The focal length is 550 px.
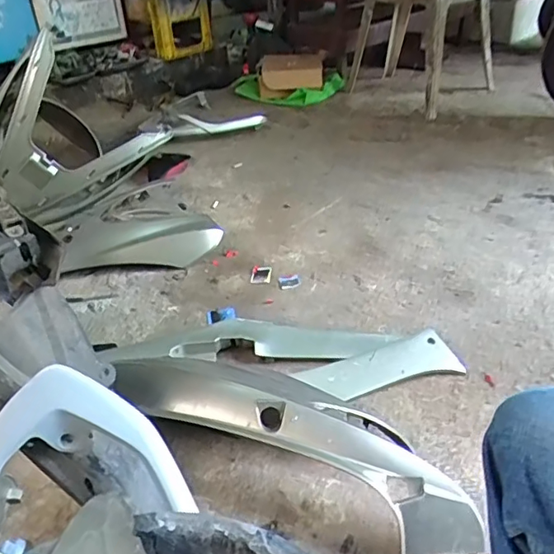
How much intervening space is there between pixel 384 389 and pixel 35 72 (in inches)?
41.78

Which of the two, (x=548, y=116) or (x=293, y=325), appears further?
(x=548, y=116)

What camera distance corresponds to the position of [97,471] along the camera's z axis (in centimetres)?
74.4

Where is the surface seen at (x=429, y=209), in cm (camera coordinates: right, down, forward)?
(40.9, -18.1, 147.7)

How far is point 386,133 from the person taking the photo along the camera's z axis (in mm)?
1881

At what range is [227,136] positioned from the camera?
1.894m

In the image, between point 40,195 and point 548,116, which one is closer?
point 40,195

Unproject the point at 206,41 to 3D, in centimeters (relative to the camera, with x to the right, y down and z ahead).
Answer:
(-29.8, -99.4, 232.0)

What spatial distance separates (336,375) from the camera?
3.309 feet

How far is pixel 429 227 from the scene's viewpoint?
1417mm

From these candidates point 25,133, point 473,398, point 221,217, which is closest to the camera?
point 473,398

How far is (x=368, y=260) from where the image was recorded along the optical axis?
51.23 inches

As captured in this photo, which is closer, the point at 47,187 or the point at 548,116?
the point at 47,187

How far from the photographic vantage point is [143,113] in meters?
2.061

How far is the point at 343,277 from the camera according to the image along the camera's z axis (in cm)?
126.5

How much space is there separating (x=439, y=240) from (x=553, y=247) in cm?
27.6

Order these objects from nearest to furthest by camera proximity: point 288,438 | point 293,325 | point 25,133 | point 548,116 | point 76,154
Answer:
point 288,438 < point 293,325 < point 25,133 < point 76,154 < point 548,116

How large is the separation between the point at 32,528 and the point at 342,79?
193.5 centimetres

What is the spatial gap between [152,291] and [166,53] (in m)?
1.459

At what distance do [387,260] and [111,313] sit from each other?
2.105 feet

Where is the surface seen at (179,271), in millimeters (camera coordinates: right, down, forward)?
(-235, -13, 1320)

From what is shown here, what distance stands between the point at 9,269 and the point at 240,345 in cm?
46.9

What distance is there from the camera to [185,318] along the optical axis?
118.8 centimetres
